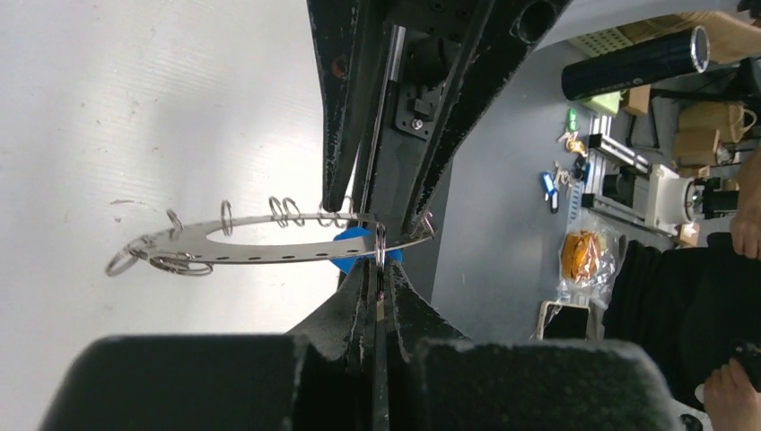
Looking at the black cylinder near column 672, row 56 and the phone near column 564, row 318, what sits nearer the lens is the black cylinder.
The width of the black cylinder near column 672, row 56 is 7 centimeters.
